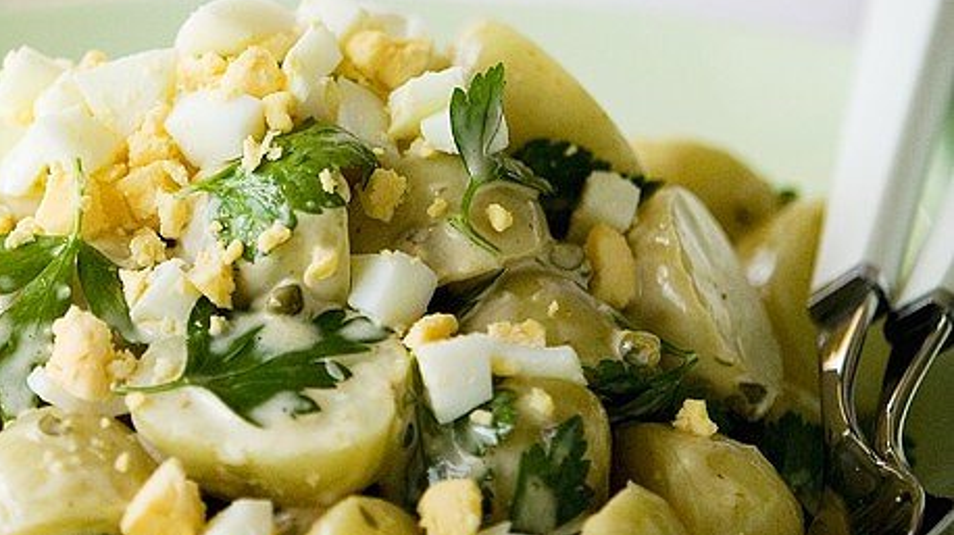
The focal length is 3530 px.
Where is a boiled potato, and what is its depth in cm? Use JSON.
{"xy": [286, 440], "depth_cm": 64.5}
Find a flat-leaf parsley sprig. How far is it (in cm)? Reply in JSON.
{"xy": [269, 359], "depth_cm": 66.2}
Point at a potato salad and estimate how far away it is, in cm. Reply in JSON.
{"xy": [230, 375], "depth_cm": 66.0}
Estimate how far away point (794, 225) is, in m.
0.798
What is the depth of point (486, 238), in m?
0.700
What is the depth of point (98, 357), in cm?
66.8
